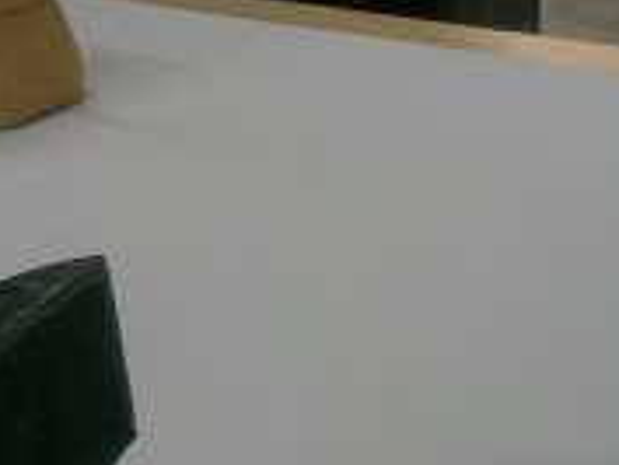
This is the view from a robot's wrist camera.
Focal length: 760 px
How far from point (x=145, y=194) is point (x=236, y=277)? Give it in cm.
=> approximately 8.6 cm
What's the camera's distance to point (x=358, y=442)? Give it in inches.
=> approximately 8.1 in
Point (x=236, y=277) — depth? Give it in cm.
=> approximately 28.6 cm
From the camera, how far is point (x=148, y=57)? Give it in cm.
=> approximately 51.3 cm
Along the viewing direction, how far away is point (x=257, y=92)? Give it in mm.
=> approximately 442 mm
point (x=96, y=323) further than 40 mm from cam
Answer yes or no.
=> yes
